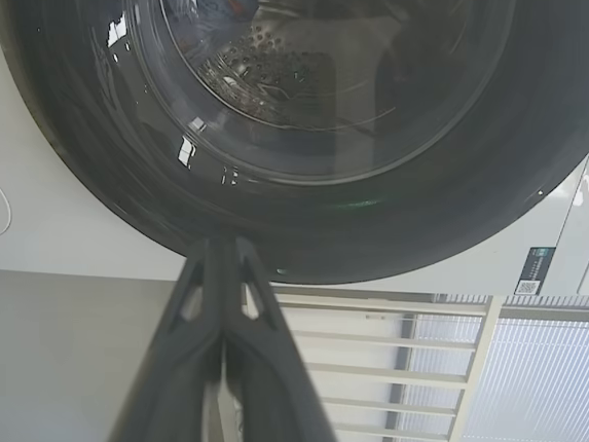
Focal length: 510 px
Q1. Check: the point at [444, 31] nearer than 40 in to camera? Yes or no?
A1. yes

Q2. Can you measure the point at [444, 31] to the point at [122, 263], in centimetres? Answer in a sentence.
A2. The point at [122, 263] lies at a distance from the point at [444, 31] of about 39.7 cm.

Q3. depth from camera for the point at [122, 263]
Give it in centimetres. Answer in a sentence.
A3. The camera sees the point at [122, 263] at a depth of 54.6 cm.

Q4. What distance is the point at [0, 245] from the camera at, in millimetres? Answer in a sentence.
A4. The depth of the point at [0, 245] is 537 mm.

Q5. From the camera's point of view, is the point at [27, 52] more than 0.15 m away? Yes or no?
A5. yes

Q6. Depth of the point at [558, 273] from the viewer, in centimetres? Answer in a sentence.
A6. The point at [558, 273] sits 52.5 cm from the camera.

